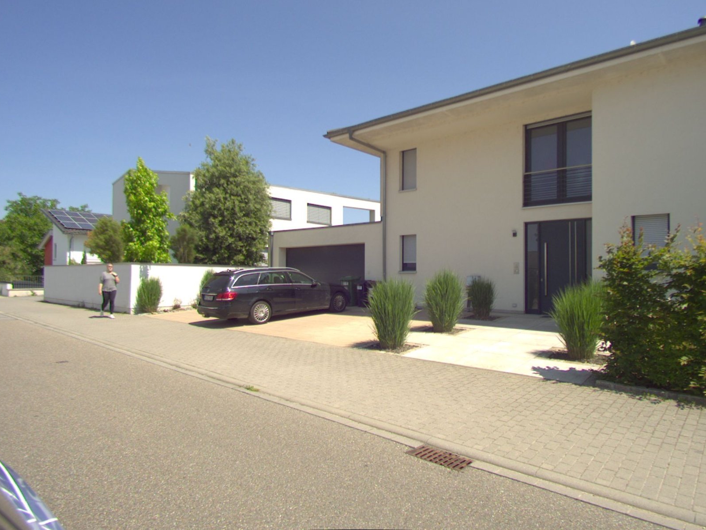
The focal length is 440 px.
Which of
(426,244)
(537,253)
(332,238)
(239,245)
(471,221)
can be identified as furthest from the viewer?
(239,245)

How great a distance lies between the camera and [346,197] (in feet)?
96.6

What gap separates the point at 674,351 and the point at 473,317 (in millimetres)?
6277

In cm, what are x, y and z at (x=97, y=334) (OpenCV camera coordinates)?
(-625, 165, 1092)

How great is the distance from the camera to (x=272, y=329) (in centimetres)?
1116

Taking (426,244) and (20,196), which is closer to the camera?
(426,244)

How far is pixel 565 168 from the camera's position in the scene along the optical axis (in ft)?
38.2

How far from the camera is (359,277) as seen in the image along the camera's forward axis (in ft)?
54.6

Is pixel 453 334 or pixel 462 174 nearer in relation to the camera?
pixel 453 334

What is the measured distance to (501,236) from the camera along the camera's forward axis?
12634mm

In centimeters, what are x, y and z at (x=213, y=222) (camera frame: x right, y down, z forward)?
(-580, -173, 1850)

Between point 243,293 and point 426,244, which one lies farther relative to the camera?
point 426,244

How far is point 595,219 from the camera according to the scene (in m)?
11.2

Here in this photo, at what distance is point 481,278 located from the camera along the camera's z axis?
1297 centimetres

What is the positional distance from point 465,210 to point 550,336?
18.3ft

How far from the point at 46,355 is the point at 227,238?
1071 centimetres

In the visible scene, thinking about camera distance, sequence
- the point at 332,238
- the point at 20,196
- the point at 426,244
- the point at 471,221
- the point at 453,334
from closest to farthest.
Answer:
1. the point at 453,334
2. the point at 471,221
3. the point at 426,244
4. the point at 332,238
5. the point at 20,196

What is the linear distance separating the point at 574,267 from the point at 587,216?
1313 mm

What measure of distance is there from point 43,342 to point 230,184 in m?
10.9

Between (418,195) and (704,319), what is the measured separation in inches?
390

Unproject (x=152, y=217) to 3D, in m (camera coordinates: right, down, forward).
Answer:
(-7.31, -1.69, 16.15)

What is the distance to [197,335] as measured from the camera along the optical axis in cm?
1058

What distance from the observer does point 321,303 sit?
44.5 ft
